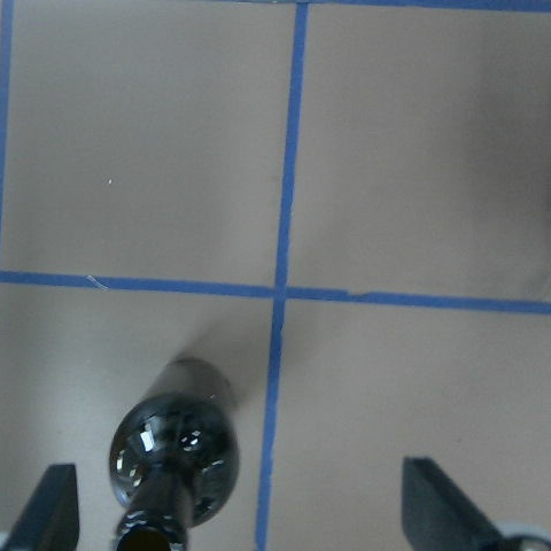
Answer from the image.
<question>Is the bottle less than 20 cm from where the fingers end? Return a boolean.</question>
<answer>true</answer>
